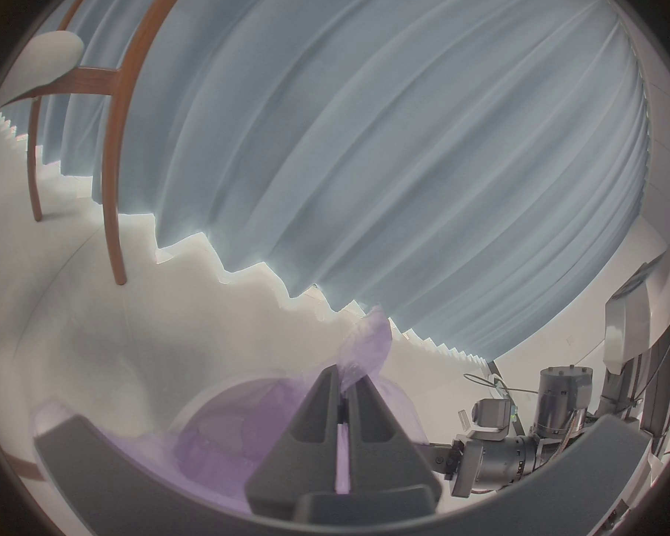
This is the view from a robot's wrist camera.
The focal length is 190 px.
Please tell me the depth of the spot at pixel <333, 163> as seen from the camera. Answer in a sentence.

The distance from the camera to the spot at pixel <333, 163> is 41.7cm.

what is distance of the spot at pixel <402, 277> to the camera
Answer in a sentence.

The spot at pixel <402, 277> lies at roughly 66.0cm from the camera.

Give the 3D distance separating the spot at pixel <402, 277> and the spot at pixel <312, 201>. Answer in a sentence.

A straight line from the spot at pixel <402, 277> to the spot at pixel <312, 201> would be 40.6cm long.

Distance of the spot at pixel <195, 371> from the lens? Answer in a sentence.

Seen from the camera, the spot at pixel <195, 371> lies at a depth of 30.0cm.

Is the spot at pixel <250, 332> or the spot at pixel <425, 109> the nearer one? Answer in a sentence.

When the spot at pixel <250, 332> and the spot at pixel <425, 109> are compared by distance to the camera, the closer is the spot at pixel <425, 109>.

